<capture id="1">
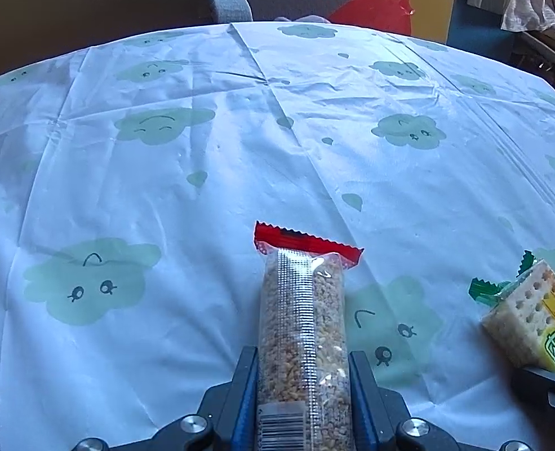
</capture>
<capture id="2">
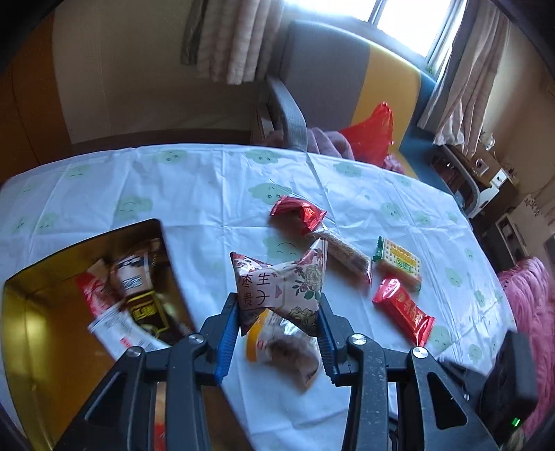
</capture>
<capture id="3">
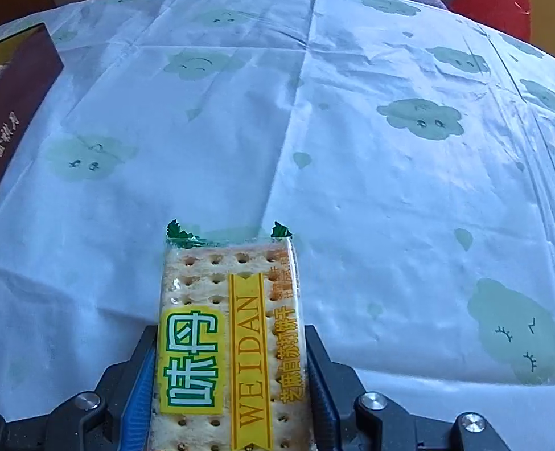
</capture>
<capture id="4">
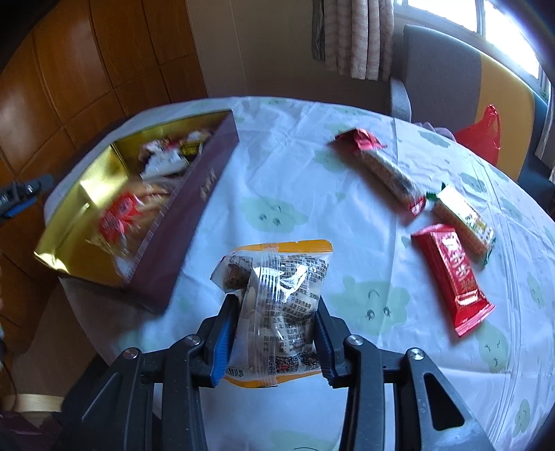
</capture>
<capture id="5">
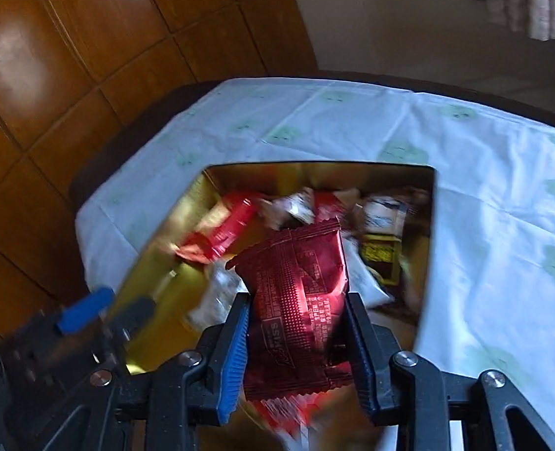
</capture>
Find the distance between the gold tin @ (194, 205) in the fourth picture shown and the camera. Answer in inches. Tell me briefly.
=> Around 7.5 inches.
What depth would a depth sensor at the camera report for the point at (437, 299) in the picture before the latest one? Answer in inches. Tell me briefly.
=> Depth: 5.5 inches.
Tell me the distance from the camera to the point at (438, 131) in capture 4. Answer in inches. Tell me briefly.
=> Roughly 17.1 inches.
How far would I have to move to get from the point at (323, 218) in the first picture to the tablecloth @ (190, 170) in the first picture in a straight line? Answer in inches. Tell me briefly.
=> Around 3.1 inches, point to point.
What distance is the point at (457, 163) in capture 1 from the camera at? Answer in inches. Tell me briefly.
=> Looks like 8.7 inches.
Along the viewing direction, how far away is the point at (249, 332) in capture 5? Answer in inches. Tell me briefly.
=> It's 4.2 inches away.
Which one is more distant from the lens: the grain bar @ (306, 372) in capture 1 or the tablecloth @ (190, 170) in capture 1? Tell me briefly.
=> The tablecloth is farther.
